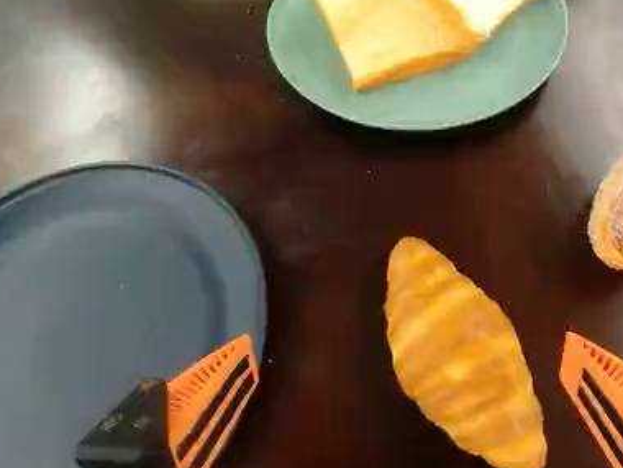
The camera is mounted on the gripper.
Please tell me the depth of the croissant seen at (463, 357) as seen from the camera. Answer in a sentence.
The estimated depth of the croissant seen at (463, 357) from the camera is 176 mm.
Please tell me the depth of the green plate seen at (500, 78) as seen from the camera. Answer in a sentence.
The estimated depth of the green plate seen at (500, 78) from the camera is 298 mm.
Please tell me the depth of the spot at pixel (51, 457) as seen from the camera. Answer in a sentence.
The estimated depth of the spot at pixel (51, 457) from the camera is 248 mm.
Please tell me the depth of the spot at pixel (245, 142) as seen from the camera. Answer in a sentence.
The estimated depth of the spot at pixel (245, 142) from the camera is 334 mm.
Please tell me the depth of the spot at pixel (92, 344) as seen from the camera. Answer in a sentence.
The estimated depth of the spot at pixel (92, 344) from the camera is 276 mm.
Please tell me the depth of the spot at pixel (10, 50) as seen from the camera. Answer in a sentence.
The estimated depth of the spot at pixel (10, 50) from the camera is 449 mm.
